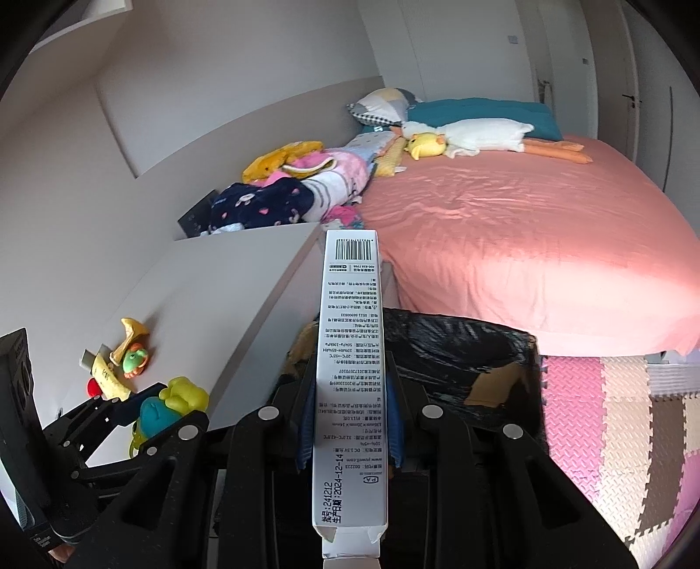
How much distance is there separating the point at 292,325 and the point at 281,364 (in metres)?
0.057

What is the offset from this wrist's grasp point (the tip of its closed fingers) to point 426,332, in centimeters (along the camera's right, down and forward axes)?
(9.8, 1.2, 21.5)

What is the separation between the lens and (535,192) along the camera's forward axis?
79.5 cm

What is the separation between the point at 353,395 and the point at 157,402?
0.144m

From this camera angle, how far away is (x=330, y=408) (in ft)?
0.316

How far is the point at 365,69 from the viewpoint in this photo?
65.49 inches

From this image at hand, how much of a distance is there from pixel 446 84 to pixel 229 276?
2.722m

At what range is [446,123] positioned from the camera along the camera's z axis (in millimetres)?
1283

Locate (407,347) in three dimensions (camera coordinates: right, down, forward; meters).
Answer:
(0.077, 0.072, 0.366)

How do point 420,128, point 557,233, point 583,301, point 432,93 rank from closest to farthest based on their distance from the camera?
point 583,301 < point 557,233 < point 420,128 < point 432,93

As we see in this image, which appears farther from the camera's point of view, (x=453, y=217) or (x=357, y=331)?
(x=453, y=217)

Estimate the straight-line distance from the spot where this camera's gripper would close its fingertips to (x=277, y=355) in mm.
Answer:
238

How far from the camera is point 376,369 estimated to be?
10.5 cm

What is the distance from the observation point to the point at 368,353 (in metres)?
0.108

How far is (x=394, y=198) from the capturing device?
0.968m

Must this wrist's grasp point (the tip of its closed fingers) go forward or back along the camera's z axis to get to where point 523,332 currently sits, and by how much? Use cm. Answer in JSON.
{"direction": "forward", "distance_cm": 13.7}

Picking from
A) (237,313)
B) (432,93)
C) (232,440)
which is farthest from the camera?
(432,93)

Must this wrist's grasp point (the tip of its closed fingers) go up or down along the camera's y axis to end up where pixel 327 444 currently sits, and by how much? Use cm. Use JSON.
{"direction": "down", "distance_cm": 2.0}

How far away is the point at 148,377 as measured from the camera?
280mm

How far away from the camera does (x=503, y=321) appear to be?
756mm

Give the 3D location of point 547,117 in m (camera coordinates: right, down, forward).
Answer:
(1.242, -1.130, 1.077)

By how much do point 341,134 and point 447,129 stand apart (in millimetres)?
627

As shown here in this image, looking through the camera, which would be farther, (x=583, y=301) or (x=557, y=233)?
(x=557, y=233)

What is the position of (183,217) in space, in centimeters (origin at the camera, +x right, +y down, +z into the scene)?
(-48.0, -22.2, 63.4)

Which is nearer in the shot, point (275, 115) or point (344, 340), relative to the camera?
point (344, 340)

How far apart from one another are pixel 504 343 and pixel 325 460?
0.890ft

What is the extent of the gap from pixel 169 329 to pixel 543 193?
118.3 cm
